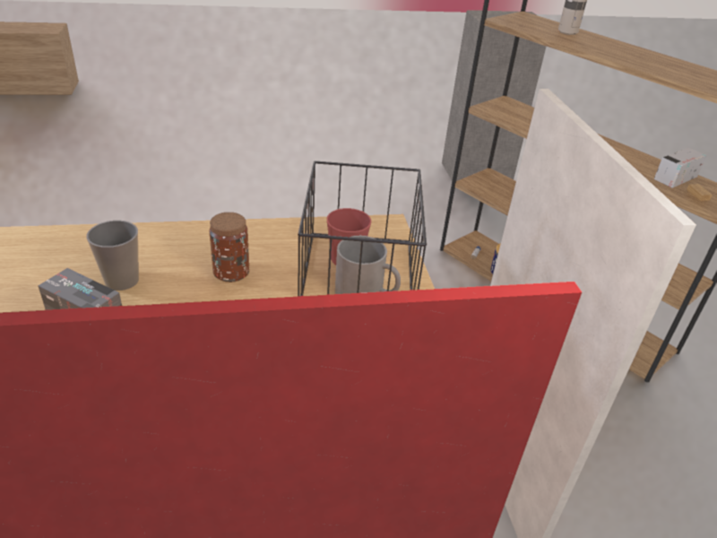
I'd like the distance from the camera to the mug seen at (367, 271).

The mug seen at (367, 271) sits about 1102 mm away.

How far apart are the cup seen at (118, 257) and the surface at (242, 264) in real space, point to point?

About 217 mm.

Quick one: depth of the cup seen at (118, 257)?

About 1090 mm from the camera.

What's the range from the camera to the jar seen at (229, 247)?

Its depth is about 1128 mm.

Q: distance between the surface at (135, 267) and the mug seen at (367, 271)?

I get 426 mm.

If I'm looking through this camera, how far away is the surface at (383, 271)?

That's 1131 mm.

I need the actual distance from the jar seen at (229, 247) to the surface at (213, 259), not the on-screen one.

About 53 mm.

